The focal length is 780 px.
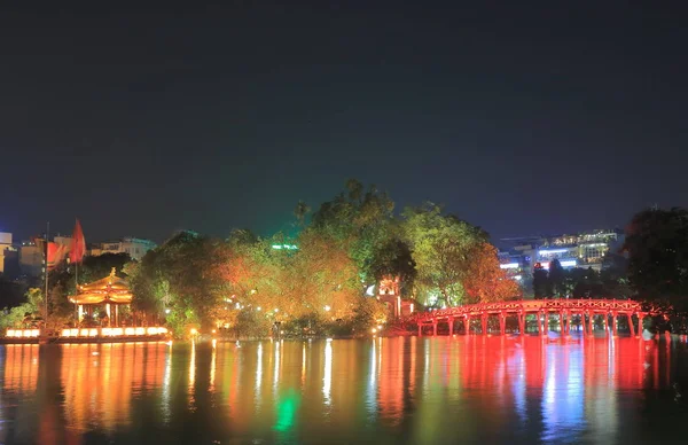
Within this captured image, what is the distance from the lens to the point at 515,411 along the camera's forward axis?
2083cm

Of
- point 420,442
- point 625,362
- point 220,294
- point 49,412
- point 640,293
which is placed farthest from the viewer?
point 220,294

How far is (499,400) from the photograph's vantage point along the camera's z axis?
75.3 ft

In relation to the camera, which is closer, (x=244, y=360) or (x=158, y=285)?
(x=244, y=360)

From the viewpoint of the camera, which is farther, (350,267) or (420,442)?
(350,267)

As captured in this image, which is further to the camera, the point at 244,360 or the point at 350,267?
the point at 350,267

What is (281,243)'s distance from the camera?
251 feet

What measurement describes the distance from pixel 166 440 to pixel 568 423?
9.44 meters

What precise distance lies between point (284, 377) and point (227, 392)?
536cm

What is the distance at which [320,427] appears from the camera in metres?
18.5

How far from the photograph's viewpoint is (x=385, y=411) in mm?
20969

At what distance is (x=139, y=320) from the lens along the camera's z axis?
245ft

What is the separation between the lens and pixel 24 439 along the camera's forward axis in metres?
17.1

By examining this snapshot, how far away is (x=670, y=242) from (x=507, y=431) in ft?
95.7

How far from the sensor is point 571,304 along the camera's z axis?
7794cm

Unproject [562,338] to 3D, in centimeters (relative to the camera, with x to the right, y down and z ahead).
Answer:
(2014, 1073, 7150)

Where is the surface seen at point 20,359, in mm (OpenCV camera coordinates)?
(-18352, 7763, 43938)

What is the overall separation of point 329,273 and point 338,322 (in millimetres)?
4716

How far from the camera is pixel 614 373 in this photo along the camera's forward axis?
3219 centimetres

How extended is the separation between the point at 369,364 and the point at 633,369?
39.3 ft

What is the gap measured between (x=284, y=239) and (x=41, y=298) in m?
26.0

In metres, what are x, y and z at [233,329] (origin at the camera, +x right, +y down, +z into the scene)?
(-9.93, 9.63, 69.62)

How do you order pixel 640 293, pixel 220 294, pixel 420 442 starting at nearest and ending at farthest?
1. pixel 420 442
2. pixel 640 293
3. pixel 220 294
